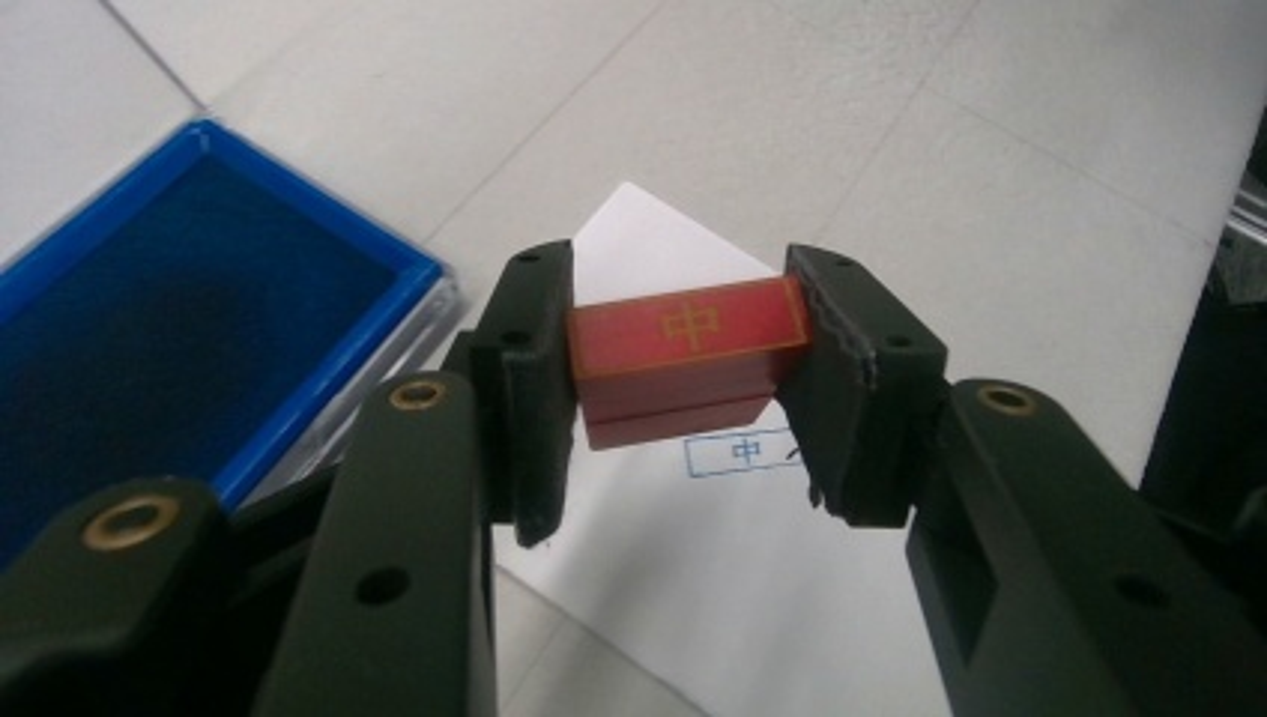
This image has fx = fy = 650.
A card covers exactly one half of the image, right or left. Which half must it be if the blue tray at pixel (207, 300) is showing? Right
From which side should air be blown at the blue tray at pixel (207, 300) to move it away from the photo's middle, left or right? Right
